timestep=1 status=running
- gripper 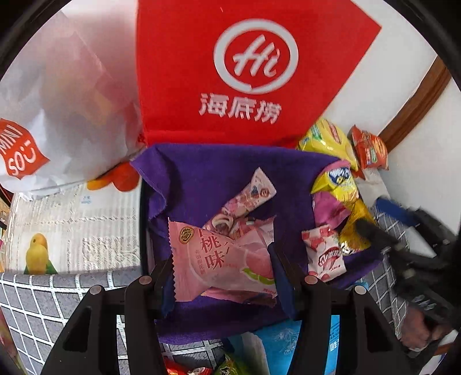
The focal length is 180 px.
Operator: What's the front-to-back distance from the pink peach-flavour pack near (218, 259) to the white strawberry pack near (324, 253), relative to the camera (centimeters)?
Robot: About 9.4 centimetres.
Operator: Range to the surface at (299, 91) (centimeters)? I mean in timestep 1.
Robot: Around 16.2 centimetres.
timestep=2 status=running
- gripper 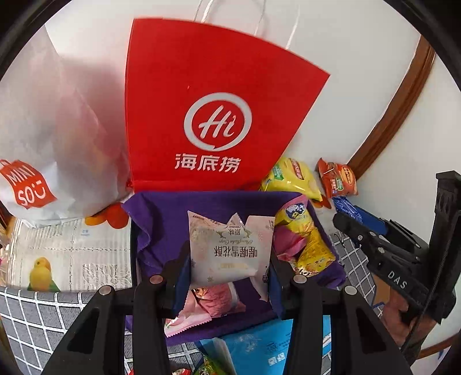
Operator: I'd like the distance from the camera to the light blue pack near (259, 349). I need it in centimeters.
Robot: Approximately 13.7 centimetres.
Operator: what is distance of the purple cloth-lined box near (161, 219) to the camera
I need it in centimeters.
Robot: Approximately 26.3 centimetres.
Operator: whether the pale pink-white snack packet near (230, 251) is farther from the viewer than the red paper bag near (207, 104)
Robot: Nope.
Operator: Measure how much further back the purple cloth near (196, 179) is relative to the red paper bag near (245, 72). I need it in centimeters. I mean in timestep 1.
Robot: Around 8.2 centimetres deeper.
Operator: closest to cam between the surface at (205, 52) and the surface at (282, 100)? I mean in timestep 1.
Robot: The surface at (205, 52) sits closer.
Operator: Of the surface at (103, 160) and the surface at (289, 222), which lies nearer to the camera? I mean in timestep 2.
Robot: The surface at (103, 160), it seems.
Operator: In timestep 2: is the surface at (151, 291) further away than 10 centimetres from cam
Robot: Nope.
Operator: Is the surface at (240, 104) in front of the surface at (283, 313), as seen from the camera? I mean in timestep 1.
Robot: Nope.
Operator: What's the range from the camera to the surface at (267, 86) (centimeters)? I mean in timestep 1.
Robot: Looks like 15.6 centimetres.
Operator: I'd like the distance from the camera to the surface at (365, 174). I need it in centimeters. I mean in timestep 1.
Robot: 35.5 centimetres.
